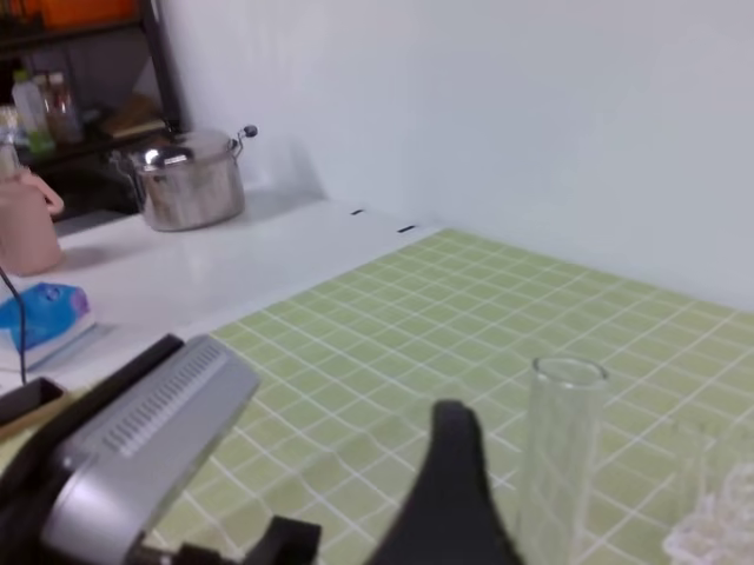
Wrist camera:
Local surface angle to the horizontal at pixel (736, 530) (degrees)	2 deg
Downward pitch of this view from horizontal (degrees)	22 deg
